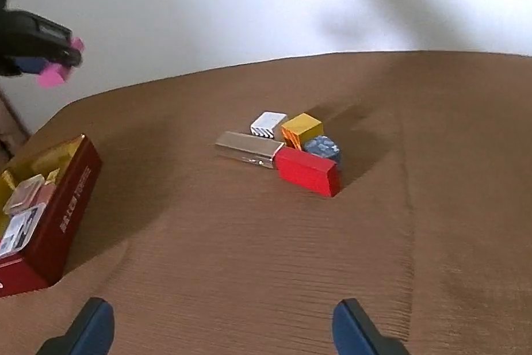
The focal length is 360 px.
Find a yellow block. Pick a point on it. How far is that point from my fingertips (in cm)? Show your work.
Where the fingertips would meet: at (230, 299), depth: about 12.9 cm
Yellow block: at (302, 127), depth: about 35.2 cm
Forward = object depth - fingertip depth = 35.2 - 12.9 = 22.3 cm
Right of the fingertips: about 7.6 cm
Down from the fingertips: about -11.2 cm
Total distance = sqrt(forward^2 + right^2 + down^2) = sqrt(22.3^2 + 7.6^2 + (-11.2)^2) = 26.1 cm
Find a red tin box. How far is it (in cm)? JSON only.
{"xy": [34, 264], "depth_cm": 31.7}
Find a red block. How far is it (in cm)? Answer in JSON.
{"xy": [318, 174], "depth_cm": 30.7}
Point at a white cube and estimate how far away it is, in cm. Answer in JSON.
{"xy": [267, 127], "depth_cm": 37.5}
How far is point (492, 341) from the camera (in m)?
0.17
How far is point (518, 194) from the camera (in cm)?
23.6
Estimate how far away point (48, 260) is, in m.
0.33
